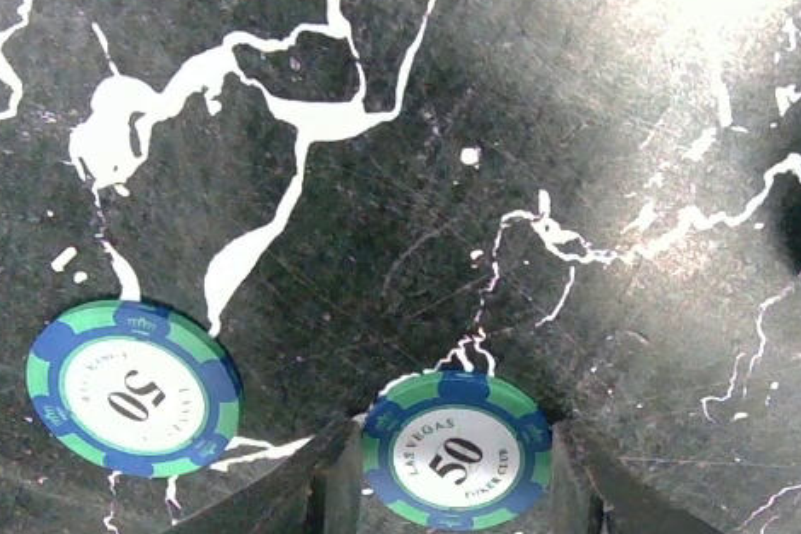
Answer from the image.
(1) 5.1 cm wide hole, the chip at [133, 386] pass or not
Solution: yes
(2) How far away from the viewer does the chip at [133, 386] sit? (Unit: centimeters) Reply in plain English.
Solution: The picture puts the chip at [133, 386] at a depth of 14.2 cm.
